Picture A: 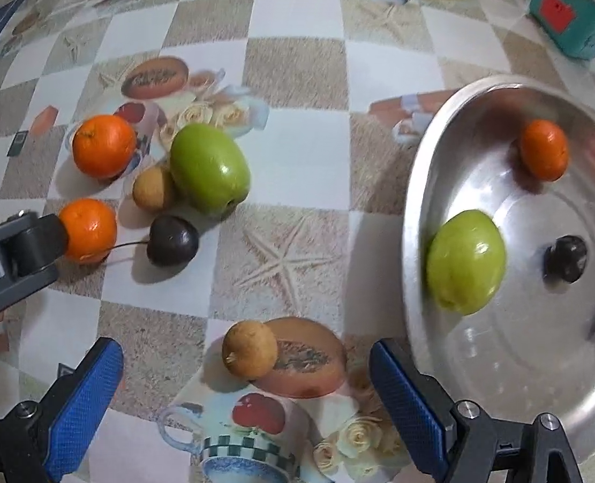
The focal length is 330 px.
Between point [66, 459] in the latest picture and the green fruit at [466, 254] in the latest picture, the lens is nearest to point [66, 459] in the latest picture.
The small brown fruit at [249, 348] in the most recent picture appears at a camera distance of 0.129 m.
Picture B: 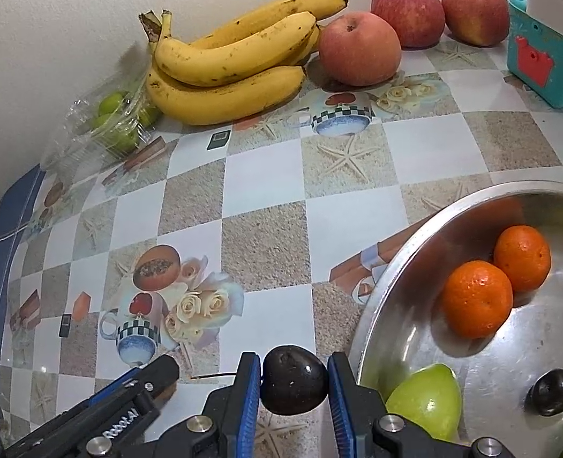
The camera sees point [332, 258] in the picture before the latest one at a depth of 0.161 m.
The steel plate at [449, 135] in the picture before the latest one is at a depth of 0.146 m.
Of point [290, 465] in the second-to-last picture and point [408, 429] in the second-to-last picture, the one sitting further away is point [290, 465] in the second-to-last picture.
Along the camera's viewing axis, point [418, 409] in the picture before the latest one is 0.077 m out.
